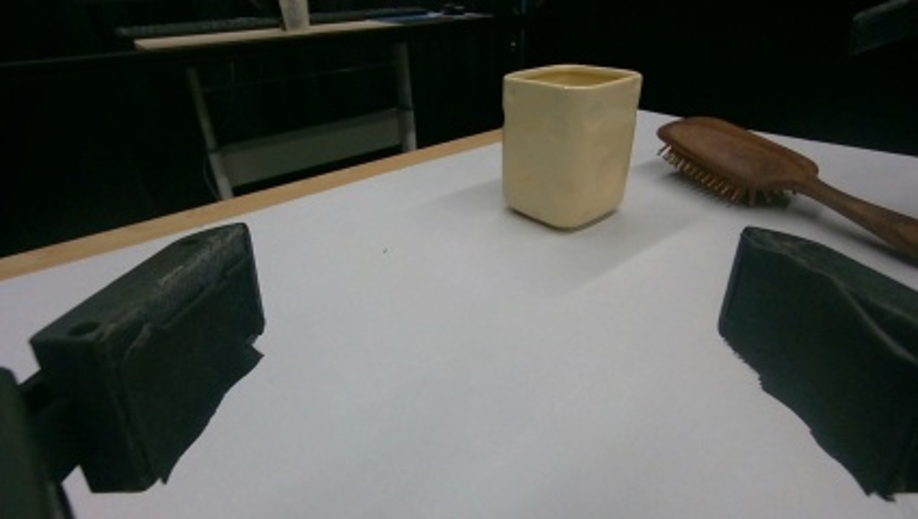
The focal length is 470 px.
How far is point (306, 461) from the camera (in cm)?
19.8
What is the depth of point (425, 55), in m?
2.057
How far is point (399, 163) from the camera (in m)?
0.574
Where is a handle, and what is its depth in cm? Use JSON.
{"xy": [893, 225], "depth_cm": 31.7}
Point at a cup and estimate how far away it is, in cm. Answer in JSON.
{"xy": [568, 102], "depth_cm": 31.6}
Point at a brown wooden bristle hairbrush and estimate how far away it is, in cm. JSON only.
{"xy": [741, 165], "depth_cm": 38.6}
